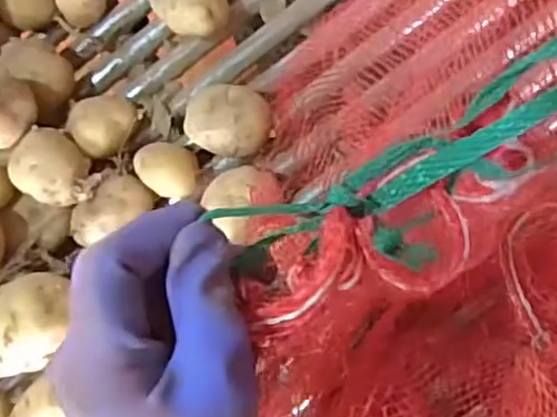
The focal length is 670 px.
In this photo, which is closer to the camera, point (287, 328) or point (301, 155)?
point (287, 328)

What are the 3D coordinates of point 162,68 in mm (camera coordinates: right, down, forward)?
(-90, -111, 570)

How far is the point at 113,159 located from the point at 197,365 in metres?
0.32

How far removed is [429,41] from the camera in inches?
19.97

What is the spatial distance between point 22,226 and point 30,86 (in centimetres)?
10.5

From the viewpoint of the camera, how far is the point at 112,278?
0.24 metres

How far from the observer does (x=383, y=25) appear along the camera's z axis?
0.52 meters

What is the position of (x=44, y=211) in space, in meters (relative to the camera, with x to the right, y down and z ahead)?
(-0.171, 0.005, 0.531)

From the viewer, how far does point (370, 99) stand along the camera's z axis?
1.697 ft

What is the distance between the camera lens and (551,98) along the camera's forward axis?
0.819 ft

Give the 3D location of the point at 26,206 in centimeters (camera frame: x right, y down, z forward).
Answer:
(-18.3, 0.1, 53.0)

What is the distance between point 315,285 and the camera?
24.2 cm

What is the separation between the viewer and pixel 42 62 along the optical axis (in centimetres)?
54.8

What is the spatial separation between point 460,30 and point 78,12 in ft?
0.99

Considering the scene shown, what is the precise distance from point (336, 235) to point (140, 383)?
8.5 centimetres

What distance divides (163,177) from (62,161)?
7.0 centimetres

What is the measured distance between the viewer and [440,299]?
0.41 m

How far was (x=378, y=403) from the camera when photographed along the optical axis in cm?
29.4

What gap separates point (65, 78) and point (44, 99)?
0.02m
